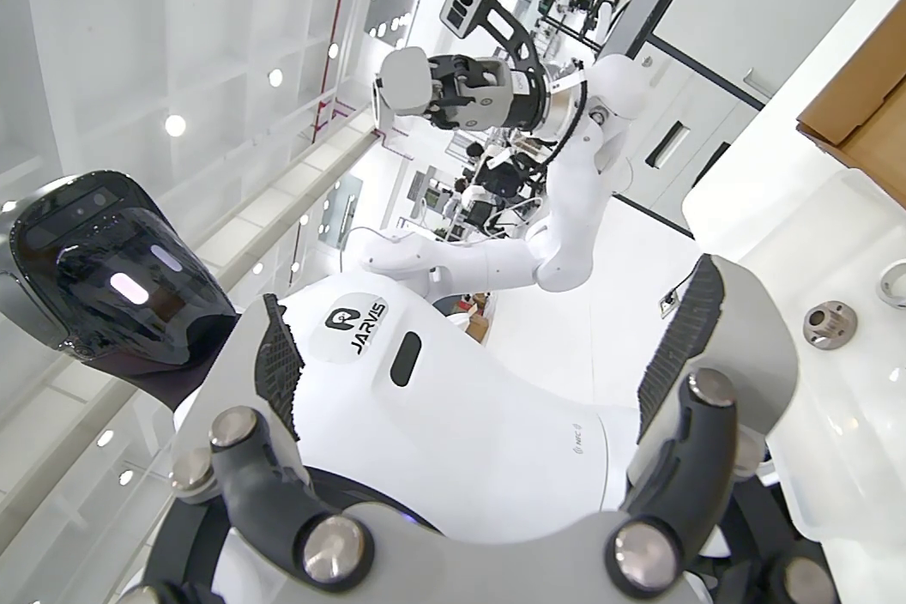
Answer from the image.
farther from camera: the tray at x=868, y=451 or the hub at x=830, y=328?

hub

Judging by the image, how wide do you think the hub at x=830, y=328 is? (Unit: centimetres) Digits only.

5.5

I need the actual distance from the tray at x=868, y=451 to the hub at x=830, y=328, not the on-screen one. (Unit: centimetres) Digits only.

12.7

